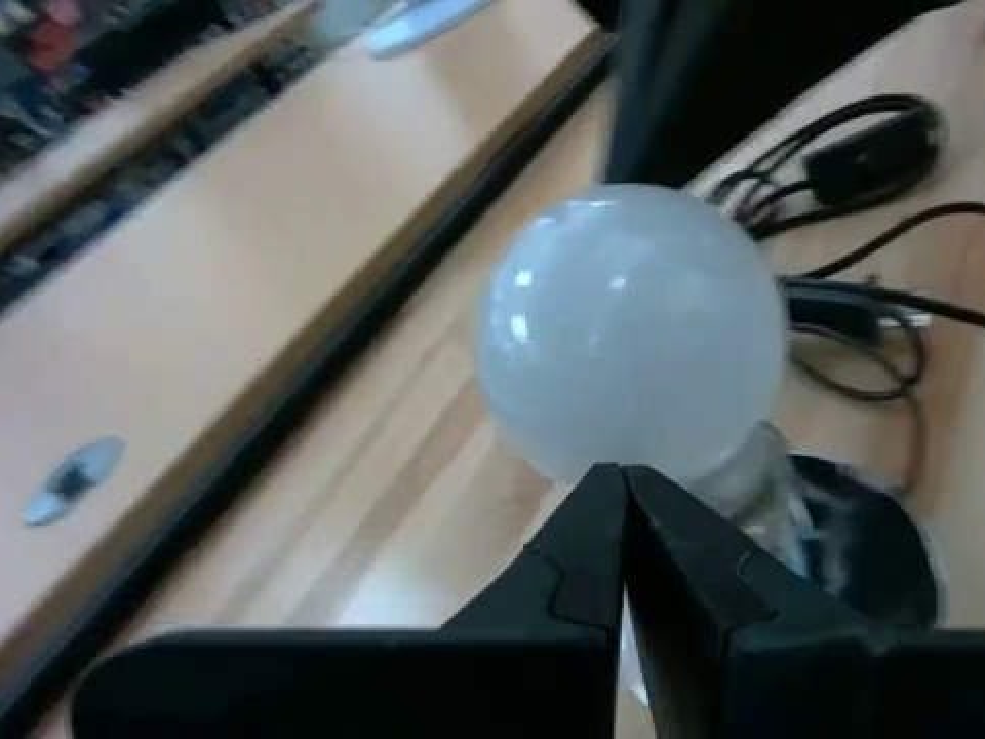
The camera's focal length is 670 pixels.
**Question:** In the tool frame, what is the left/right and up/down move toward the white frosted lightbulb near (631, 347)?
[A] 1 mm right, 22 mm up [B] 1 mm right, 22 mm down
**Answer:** [A] 1 mm right, 22 mm up

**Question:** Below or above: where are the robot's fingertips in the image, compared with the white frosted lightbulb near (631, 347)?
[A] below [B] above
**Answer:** [A] below

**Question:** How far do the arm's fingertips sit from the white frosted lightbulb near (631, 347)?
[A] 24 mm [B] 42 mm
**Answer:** [A] 24 mm

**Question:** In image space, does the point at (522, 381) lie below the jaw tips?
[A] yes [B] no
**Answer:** [B] no

